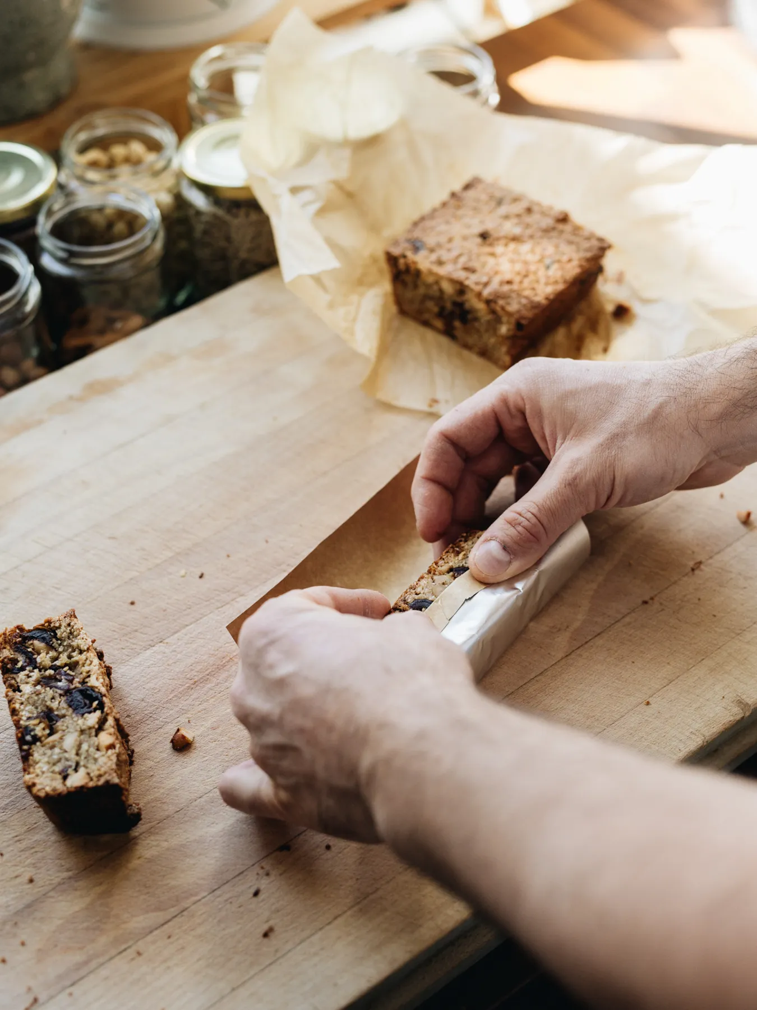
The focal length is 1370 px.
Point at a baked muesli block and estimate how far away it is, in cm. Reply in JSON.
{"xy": [494, 269], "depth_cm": 83.5}
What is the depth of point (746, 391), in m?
0.72
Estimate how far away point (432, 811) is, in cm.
55.1
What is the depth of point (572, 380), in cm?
71.5
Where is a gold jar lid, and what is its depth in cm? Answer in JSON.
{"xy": [216, 160], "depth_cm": 88.3}
